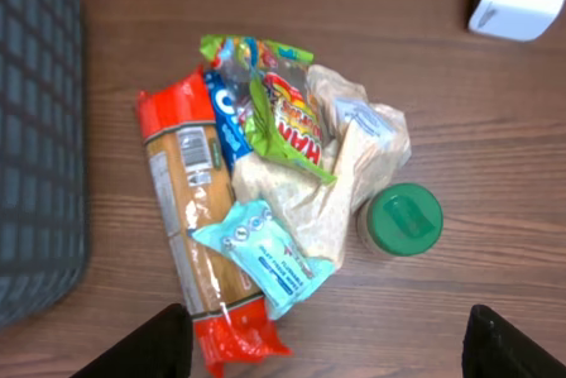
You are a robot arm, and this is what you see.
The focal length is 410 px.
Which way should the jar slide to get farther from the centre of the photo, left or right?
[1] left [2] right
2
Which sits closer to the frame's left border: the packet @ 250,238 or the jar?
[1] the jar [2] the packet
2
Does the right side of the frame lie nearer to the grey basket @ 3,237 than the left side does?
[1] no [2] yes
1
